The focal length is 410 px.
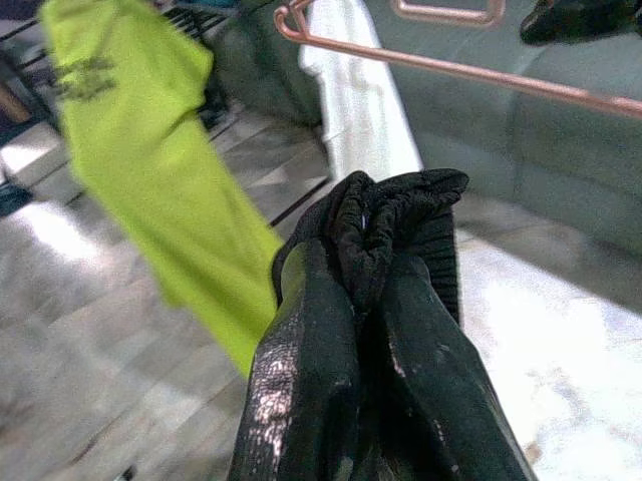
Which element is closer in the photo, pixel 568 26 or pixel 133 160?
pixel 568 26

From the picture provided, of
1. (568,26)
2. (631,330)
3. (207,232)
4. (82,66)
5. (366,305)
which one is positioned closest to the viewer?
(366,305)

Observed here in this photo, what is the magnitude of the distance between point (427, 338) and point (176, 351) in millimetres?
1079

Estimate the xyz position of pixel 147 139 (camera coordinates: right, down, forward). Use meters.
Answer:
(-0.224, -0.130, 0.523)

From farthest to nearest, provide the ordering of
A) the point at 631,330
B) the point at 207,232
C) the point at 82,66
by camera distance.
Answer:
the point at 631,330, the point at 207,232, the point at 82,66

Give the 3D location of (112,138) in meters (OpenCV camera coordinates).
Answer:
(-0.240, -0.117, 0.466)

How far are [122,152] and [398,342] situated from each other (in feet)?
1.609

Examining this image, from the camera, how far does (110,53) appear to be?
1.655 ft

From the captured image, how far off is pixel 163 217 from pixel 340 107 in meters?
0.359

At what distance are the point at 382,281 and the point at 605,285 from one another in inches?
38.11

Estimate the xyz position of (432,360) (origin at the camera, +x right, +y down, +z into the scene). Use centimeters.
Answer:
(1.6, 1.8, 5.9)

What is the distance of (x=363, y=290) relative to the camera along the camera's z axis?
6.8 centimetres

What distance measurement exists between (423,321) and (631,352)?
916mm

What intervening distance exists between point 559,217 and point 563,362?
0.303 meters

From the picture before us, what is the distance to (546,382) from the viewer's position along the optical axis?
760 millimetres

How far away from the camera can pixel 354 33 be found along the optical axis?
23.35 inches

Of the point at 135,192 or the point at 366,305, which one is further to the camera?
the point at 135,192

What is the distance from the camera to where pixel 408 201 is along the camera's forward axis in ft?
0.296

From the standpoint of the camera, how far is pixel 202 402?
3.010 ft

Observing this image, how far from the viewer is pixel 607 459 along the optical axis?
0.662 m

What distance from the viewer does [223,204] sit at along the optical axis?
2.150 feet

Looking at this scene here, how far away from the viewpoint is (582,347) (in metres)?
0.780
